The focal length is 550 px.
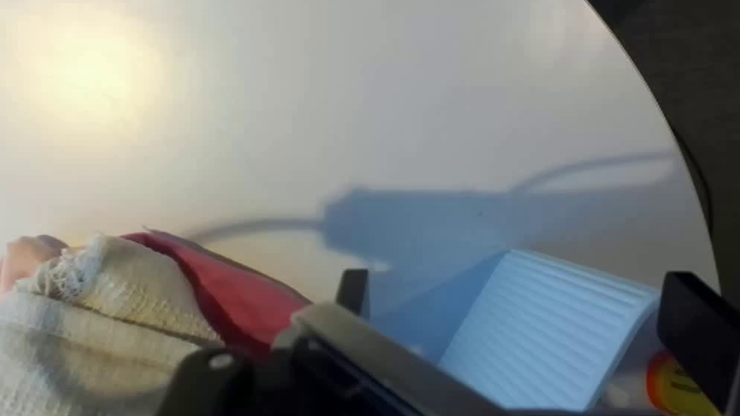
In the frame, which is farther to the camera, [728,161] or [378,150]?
[728,161]

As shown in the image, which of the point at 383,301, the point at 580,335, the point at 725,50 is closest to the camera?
the point at 580,335

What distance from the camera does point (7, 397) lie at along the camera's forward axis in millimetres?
255

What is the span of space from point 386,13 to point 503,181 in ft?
0.462

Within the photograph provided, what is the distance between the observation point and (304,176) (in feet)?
1.192

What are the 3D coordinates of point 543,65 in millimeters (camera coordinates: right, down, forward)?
(122, -101, 376)

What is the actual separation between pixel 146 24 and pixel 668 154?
0.375 meters

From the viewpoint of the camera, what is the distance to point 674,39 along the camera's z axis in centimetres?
120.6

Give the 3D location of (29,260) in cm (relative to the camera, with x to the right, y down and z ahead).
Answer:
(-18.6, 2.9, 31.6)

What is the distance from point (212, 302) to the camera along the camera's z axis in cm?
34.4

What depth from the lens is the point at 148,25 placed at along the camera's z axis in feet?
1.092

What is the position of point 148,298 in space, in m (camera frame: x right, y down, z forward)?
(-0.117, 0.048, 0.300)

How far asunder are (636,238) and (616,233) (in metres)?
0.019

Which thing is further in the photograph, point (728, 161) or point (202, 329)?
point (728, 161)

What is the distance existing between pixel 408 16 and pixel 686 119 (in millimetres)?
1152

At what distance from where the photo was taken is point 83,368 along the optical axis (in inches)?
10.71

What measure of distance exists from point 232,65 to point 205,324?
157 mm

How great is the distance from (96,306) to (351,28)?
21.7 centimetres

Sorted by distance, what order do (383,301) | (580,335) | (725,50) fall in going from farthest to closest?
(725,50)
(383,301)
(580,335)

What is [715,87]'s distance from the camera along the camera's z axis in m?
1.241

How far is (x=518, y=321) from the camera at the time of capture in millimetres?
331

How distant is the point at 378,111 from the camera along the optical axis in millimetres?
363

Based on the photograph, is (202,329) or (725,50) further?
(725,50)
